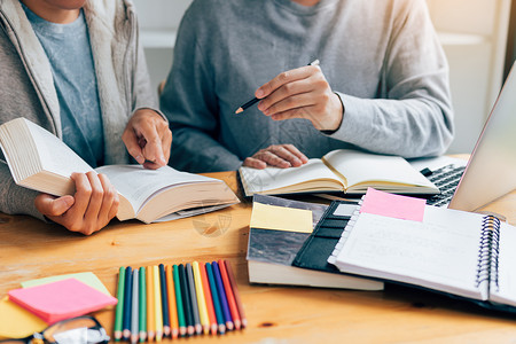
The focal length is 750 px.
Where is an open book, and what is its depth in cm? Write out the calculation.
Location: (338, 177)
Opposite edges: (242, 179), (432, 184)
Apparent size = sqrt((432 - 242)**2 + (184 - 179)**2) = 190 px
True size ~ 27.2 cm
Depth = focal length * true size / apparent size = 750 * 27.2 / 190 = 107.4 cm
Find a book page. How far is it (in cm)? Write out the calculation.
Location: (417, 250)
Opposite edges: (343, 244), (477, 255)
Apparent size = sqrt((477 - 343)**2 + (255 - 244)**2) = 134 px
True size ~ 14.4 cm
Depth = focal length * true size / apparent size = 750 * 14.4 / 134 = 80.6 cm
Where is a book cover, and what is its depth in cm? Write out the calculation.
Location: (287, 249)
Opposite edges: (250, 227), (380, 289)
Apparent size = sqrt((380 - 250)**2 + (289 - 227)**2) = 144 px
True size ~ 15.5 cm
Depth = focal length * true size / apparent size = 750 * 15.5 / 144 = 80.7 cm
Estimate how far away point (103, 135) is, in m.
1.287
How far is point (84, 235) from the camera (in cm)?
94.1
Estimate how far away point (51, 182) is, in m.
0.898
